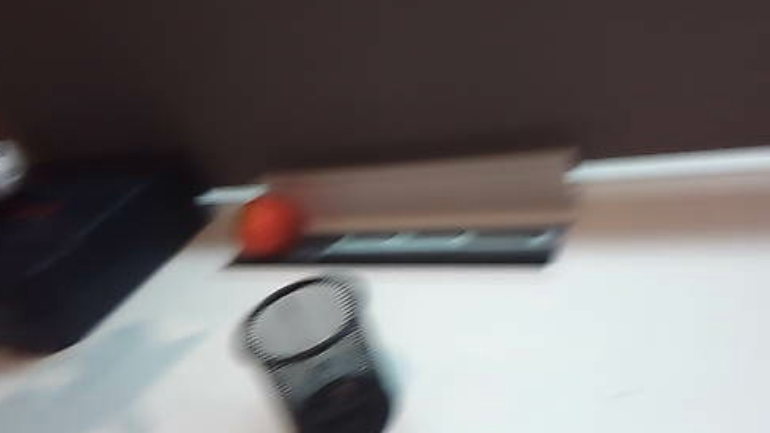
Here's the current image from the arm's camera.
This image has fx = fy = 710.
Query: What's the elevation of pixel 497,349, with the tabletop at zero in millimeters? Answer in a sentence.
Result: Pixel 497,349 is 0 mm above the tabletop.
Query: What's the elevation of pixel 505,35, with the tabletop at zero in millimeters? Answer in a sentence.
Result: Pixel 505,35 is 161 mm above the tabletop.
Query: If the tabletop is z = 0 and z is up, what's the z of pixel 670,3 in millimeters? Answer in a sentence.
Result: Pixel 670,3 is 165 mm above the tabletop.
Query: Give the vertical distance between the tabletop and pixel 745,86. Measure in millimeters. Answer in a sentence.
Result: Pixel 745,86 is 89 mm above the tabletop.
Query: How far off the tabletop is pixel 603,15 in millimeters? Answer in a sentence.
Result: Measured up from the tabletop, pixel 603,15 is at 165 mm.
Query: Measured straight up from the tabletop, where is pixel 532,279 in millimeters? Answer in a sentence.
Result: Relative to the tabletop, the height of pixel 532,279 is 0 mm.
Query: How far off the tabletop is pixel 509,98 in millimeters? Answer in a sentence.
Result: Measured up from the tabletop, pixel 509,98 is at 103 mm.
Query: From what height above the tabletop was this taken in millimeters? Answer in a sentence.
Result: The camera is 362 mm above the tabletop.
